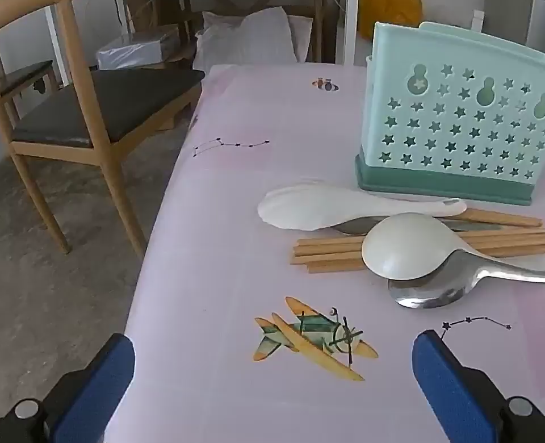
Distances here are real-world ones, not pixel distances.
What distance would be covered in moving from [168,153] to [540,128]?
1214 millimetres

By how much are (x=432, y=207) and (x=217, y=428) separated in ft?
0.724

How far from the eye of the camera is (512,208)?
27.4 centimetres

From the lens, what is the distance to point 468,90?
8.65 inches

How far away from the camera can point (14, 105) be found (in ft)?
4.256

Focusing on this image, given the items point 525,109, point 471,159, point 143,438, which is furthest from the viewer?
point 471,159

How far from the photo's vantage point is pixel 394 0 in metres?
1.416

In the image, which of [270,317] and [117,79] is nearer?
[270,317]

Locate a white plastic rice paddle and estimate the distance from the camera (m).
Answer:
(330, 208), 0.266 m

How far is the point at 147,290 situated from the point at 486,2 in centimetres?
235.4

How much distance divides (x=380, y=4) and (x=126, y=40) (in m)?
1.176

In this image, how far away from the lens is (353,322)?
197 millimetres

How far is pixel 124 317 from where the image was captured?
2.401ft

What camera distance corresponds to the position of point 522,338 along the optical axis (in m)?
0.176

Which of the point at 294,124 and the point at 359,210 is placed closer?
the point at 359,210

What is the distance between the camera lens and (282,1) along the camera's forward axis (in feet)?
5.372

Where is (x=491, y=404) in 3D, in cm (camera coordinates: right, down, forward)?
(5.3, 4.3, 6.3)

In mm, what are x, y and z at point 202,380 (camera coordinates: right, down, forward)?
(-38, 84, 170)
